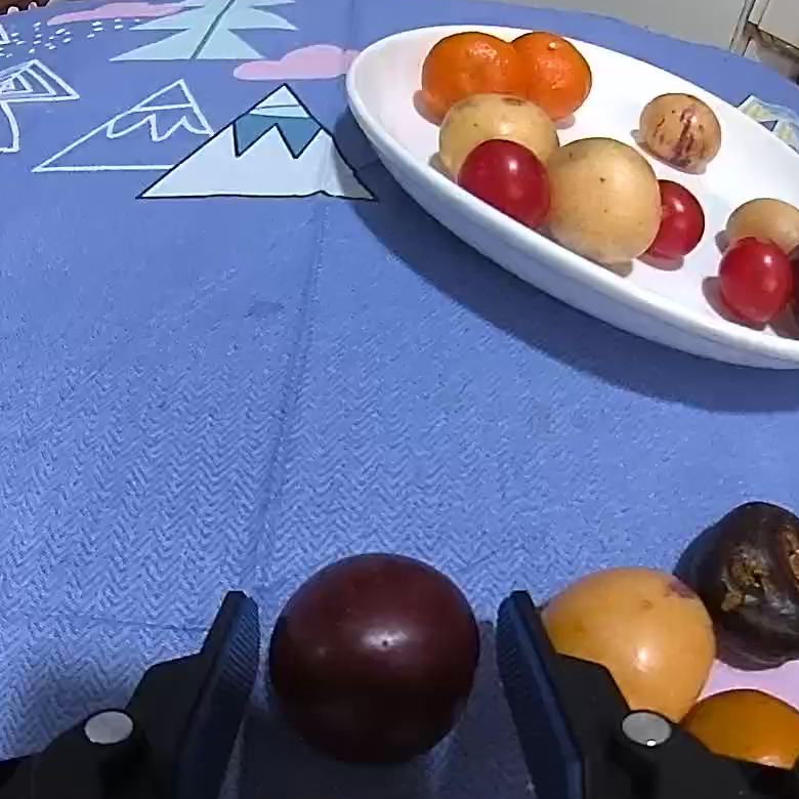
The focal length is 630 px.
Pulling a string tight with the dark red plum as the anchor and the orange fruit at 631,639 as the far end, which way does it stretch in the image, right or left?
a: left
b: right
b

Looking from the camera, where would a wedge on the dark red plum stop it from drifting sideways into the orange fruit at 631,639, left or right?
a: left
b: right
b

